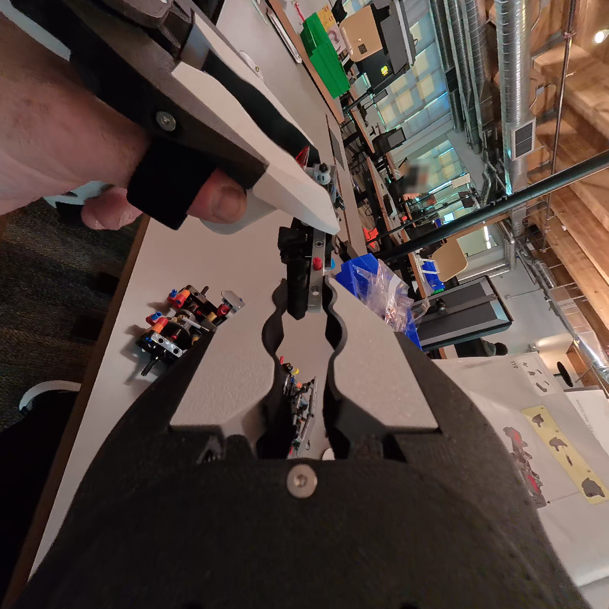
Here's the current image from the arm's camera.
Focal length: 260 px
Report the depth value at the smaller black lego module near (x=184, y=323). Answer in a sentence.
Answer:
The smaller black lego module near (x=184, y=323) has a depth from the camera of 9.9 in.
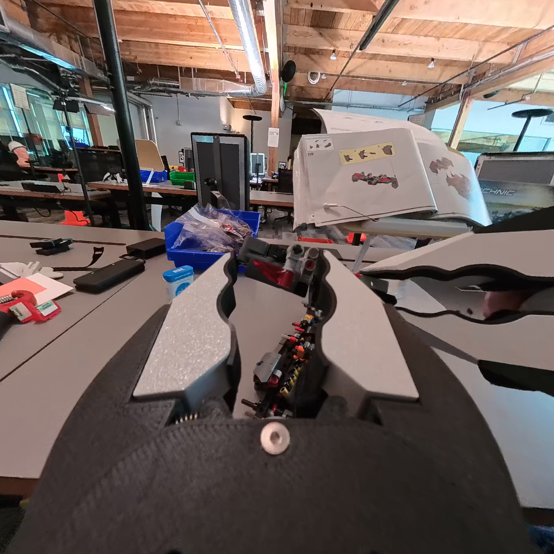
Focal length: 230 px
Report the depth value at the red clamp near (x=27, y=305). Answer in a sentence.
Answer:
The red clamp near (x=27, y=305) has a depth from the camera of 14.6 in.
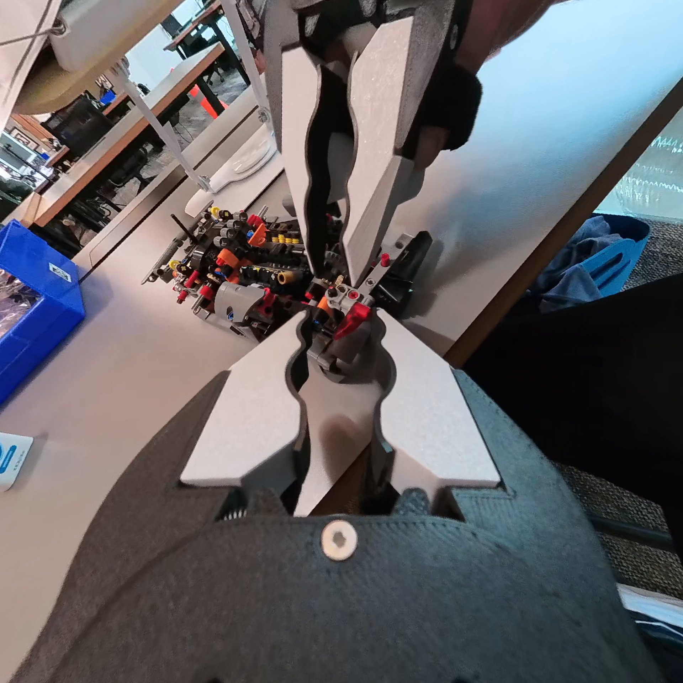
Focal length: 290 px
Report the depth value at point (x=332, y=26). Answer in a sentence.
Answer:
Point (x=332, y=26) has a depth from the camera of 4.9 in.
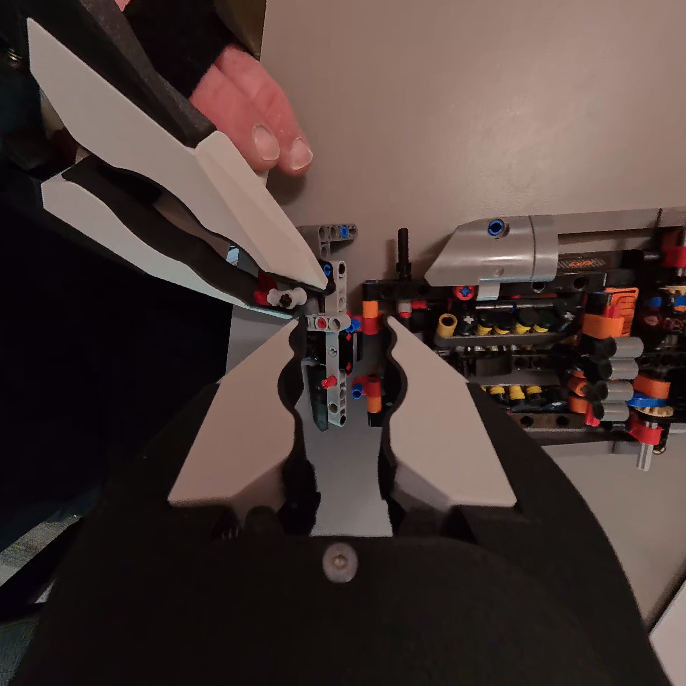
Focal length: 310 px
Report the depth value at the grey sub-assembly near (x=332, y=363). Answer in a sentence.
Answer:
The grey sub-assembly near (x=332, y=363) has a depth from the camera of 6.0 in.
